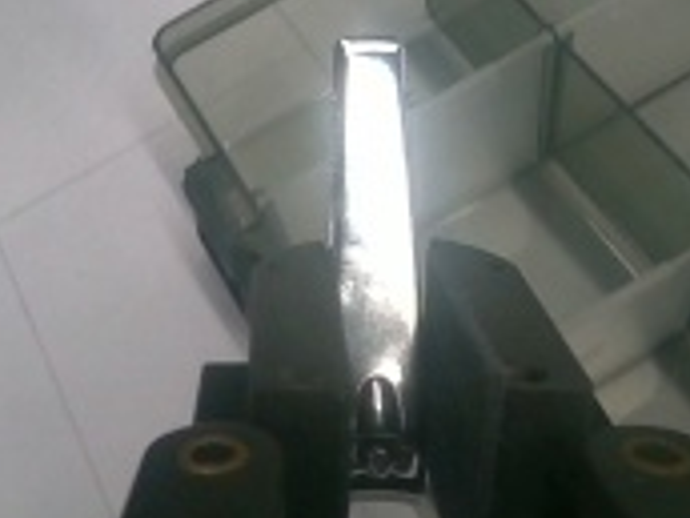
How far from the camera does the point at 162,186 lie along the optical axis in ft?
0.699

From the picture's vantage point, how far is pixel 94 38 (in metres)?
0.239

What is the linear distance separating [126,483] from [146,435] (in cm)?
1.1

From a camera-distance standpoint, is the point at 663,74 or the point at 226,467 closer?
the point at 226,467

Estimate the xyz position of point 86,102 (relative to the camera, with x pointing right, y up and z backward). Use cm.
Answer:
(-6.9, 4.2, -22.9)

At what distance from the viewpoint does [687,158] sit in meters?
0.193

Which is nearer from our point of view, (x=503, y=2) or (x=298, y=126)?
(x=503, y=2)

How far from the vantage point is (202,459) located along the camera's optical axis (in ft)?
0.236

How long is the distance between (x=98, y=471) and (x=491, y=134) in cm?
10.8

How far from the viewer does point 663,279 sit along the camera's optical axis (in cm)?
13.8

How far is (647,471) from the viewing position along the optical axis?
69 mm

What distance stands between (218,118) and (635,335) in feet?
0.376

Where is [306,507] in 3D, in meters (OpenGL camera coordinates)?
(-0.004, -0.023, -0.079)

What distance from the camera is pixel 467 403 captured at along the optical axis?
8.3cm

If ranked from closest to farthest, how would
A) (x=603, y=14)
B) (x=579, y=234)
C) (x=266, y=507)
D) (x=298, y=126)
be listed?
(x=266, y=507), (x=603, y=14), (x=579, y=234), (x=298, y=126)

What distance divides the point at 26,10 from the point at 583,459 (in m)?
0.227

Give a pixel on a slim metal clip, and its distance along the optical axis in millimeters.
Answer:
(375, 230), 105 millimeters

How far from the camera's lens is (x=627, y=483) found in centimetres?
6.7
